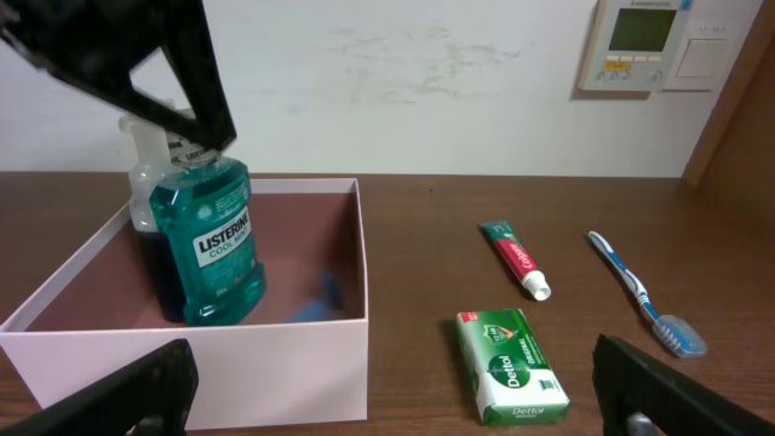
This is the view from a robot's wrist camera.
1. Pushing the mouthwash bottle at x=200, y=198 in a straight line until it touches the toothpaste tube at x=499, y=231: which way does the mouthwash bottle at x=200, y=198 travel in the camera's view, left or right?
Right
2. For someone standing behind the camera and facing the same way, is the toothpaste tube to their right or left of the mouthwash bottle at x=200, y=198?
Right
3. Does the toothpaste tube miss out on being the less distant of it and the mouthwash bottle at x=200, y=198 from the lens?
Yes
4. The soap box at x=517, y=389 would vanish from the frame earliest under a pan in which direction, right or left?
Left
5. Does the toothpaste tube fail to be farther from the lens than the mouthwash bottle at x=200, y=198?
No
